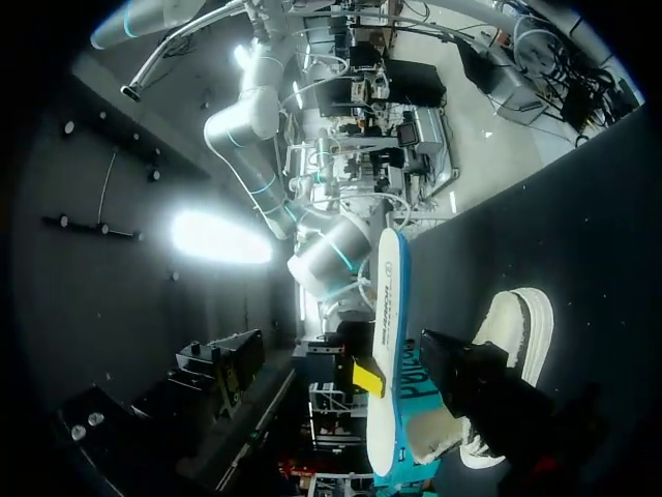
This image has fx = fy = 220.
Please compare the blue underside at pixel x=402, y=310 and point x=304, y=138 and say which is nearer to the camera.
The blue underside at pixel x=402, y=310.
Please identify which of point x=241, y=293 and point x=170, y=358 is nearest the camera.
Point x=170, y=358.
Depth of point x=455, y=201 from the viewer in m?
Around 1.60 m.
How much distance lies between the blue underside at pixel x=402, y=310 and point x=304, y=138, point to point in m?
Around 4.81 m.
